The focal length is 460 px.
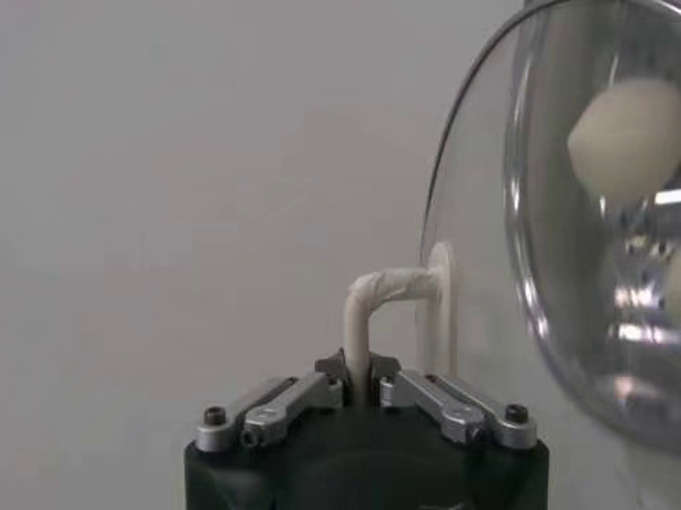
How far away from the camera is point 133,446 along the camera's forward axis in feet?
1.606

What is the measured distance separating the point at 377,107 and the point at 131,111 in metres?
0.273

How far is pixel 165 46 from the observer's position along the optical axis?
500mm

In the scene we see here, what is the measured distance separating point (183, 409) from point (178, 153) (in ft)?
0.924

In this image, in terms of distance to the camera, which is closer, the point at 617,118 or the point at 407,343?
the point at 617,118

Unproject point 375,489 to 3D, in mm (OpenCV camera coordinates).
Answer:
(10, 66, 127)

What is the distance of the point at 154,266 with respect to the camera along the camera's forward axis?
0.493 m

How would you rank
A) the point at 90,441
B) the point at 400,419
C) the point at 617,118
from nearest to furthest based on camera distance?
1. the point at 400,419
2. the point at 617,118
3. the point at 90,441

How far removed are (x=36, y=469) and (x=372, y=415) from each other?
19.39 inches

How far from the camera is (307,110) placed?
0.507m

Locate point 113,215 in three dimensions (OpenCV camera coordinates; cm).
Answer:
(-24.9, -4.3, 49.0)

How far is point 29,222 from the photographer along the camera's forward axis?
483 millimetres

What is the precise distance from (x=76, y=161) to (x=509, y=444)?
20.11 inches

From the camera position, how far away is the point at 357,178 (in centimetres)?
50.9

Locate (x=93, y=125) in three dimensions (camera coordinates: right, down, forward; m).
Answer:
(-0.272, -0.143, 0.492)

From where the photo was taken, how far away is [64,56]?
49.3 centimetres

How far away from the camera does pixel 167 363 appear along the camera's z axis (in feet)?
1.617

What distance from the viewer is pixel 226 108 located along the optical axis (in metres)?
0.501

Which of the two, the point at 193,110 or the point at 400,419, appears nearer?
the point at 400,419

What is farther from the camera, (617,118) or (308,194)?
(308,194)

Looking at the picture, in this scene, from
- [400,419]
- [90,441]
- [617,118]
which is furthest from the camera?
[90,441]

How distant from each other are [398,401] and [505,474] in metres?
0.060

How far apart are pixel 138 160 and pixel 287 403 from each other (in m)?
0.418
